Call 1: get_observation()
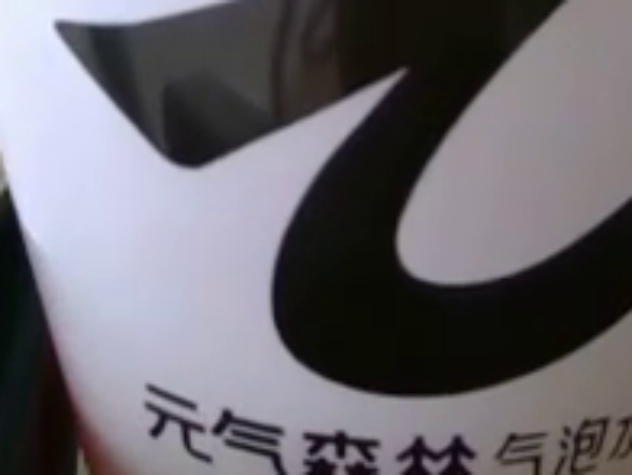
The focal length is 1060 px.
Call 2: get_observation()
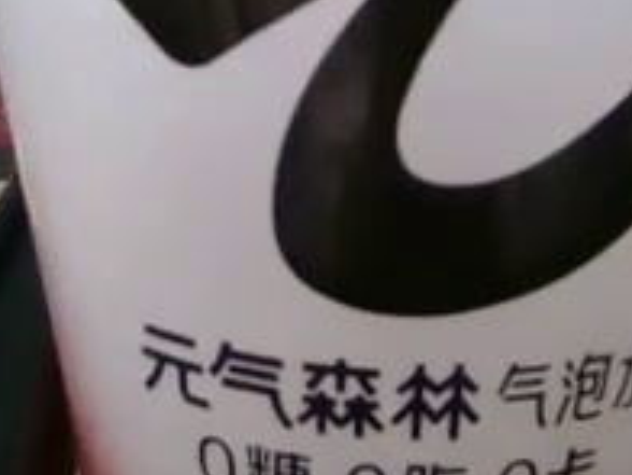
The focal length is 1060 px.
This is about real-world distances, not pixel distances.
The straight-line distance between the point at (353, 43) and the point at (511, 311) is 2 centimetres.
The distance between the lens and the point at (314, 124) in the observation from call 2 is 6 centimetres.
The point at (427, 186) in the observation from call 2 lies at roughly 6 centimetres from the camera.
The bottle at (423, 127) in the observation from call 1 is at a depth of 6 centimetres.
